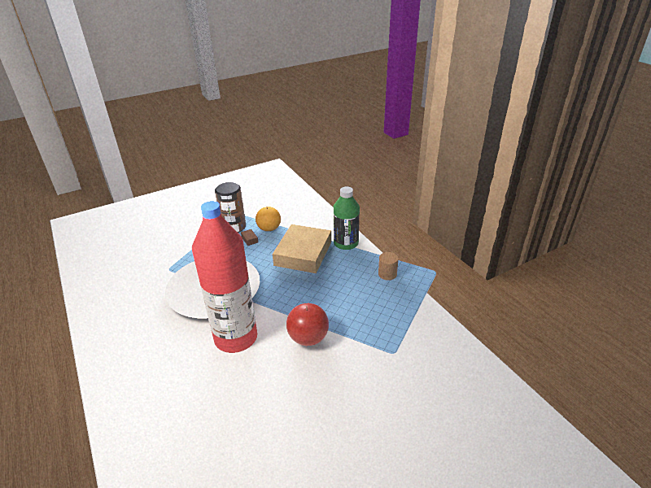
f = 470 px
**Question:** Is distance camera to the bottle at (225, 281) smaller than 1.7m? (Y/N)
**Answer:** Y

**Question:** camera to the point at (429, 259) distance pls
(Unit: m) No need to be exact.
**Answer:** 2.17m

**Question:** So how far away from us is the box at (302, 248) in this picture in m? No need to be exact.
**Answer:** 1.12m

**Question:** Camera-to-cylinder at (388, 266) range in m? No need to be exact.
**Answer:** 1.06m

**Question:** What depth does the camera see the can at (231, 204) at in m? No need to be exact.
**Answer:** 1.19m

